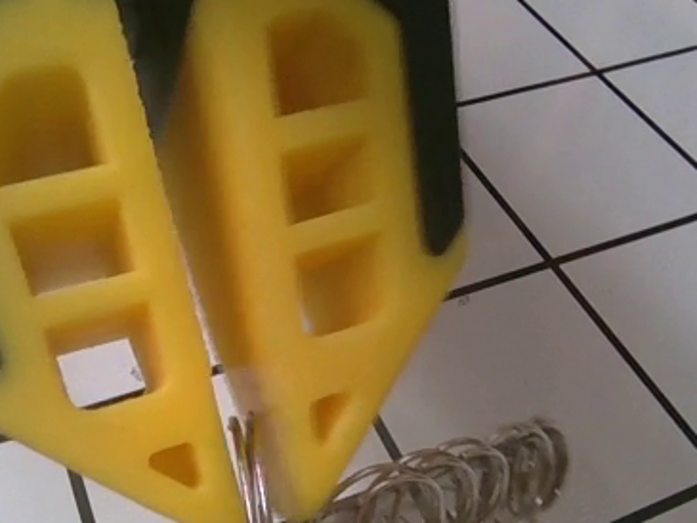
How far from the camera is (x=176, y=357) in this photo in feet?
0.254

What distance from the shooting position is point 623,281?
31.6 centimetres

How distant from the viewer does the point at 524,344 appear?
0.948 feet

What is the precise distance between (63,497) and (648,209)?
10.55 inches

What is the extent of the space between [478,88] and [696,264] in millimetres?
131

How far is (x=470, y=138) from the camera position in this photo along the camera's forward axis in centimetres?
36.2

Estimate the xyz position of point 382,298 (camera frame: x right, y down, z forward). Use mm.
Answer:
(4, 4, 89)

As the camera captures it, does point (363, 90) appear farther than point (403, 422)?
No

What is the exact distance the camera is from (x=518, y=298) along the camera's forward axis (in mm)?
303

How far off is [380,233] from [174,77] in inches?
1.23

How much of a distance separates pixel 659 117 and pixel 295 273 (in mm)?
352

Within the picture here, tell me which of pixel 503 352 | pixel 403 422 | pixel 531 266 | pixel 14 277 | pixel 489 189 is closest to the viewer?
pixel 14 277

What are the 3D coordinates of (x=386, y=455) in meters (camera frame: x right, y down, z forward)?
(0.012, 0.064, 0.250)

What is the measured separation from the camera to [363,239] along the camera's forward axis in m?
0.087

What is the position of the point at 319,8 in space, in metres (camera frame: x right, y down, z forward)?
(-0.003, -0.026, 0.080)

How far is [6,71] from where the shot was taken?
0.067 meters

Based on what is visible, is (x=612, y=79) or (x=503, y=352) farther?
(x=612, y=79)

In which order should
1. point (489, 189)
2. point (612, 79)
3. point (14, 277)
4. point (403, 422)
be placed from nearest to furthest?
point (14, 277) → point (403, 422) → point (489, 189) → point (612, 79)

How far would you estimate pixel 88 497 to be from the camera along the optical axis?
8.80 inches

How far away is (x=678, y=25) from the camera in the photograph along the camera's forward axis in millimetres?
448

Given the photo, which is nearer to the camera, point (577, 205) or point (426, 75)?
point (426, 75)

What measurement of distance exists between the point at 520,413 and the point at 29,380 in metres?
0.221

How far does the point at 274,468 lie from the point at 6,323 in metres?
0.036
